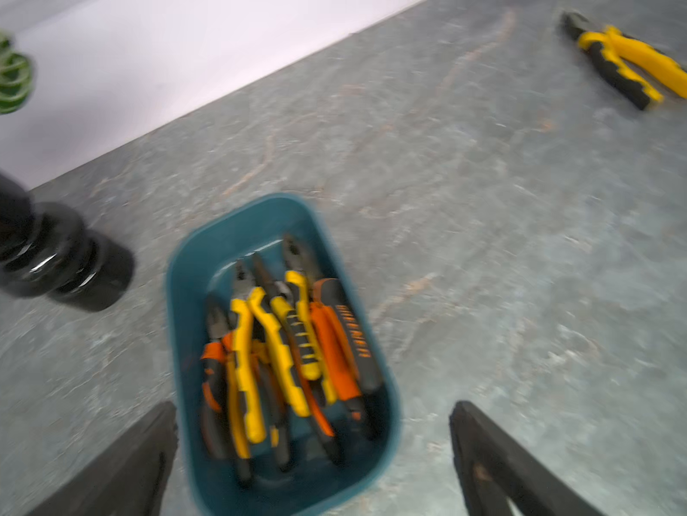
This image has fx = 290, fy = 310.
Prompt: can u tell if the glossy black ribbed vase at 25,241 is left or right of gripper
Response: Left.

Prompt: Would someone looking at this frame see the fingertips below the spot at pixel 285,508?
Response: No.

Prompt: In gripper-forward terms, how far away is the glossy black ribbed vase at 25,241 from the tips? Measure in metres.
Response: About 0.192 metres.

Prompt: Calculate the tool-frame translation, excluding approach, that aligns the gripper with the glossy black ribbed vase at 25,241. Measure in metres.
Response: 0.272 metres to the left; 0.027 metres down.

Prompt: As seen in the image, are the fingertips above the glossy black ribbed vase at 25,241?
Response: No.

